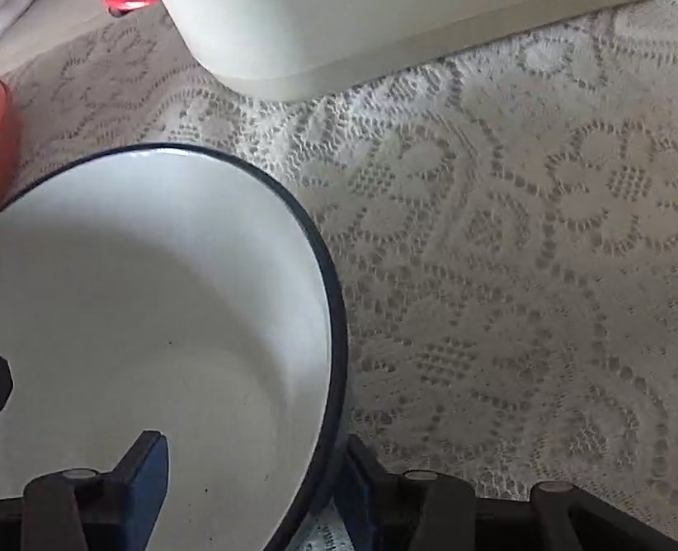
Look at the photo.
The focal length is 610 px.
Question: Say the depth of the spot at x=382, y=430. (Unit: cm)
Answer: 17.8 centimetres

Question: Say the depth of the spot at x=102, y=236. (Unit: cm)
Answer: 14.5 centimetres

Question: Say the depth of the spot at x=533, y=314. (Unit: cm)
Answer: 18.4 centimetres

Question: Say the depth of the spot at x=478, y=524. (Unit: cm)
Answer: 8.7 centimetres

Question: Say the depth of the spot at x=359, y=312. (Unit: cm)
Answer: 19.9 centimetres

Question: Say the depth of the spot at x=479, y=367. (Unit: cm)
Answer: 18.0 centimetres

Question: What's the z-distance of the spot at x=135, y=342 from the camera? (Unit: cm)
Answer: 15.4 centimetres

